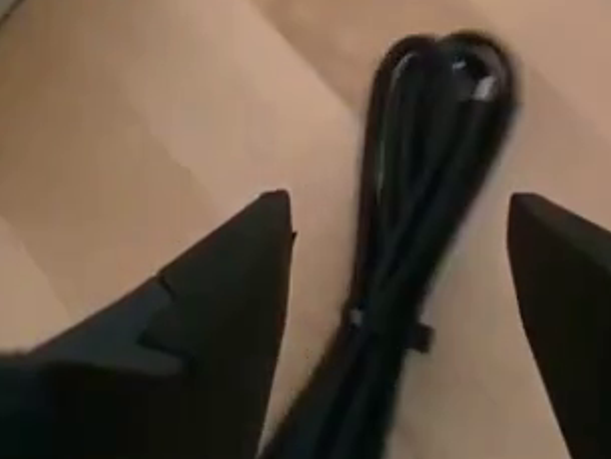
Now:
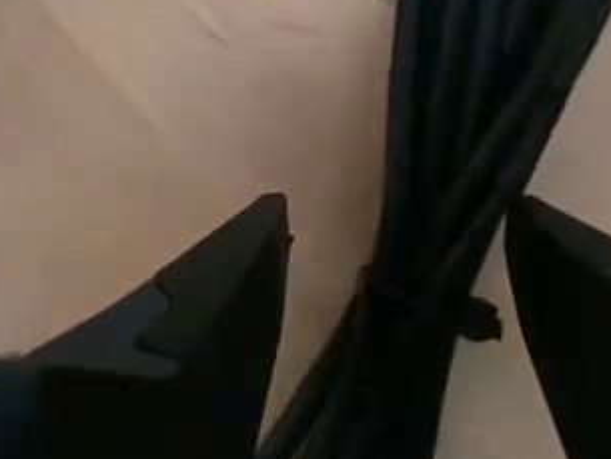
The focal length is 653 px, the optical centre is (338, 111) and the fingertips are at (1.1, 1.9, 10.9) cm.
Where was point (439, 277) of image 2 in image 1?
[387, 298]
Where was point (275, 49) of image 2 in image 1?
[299, 160]
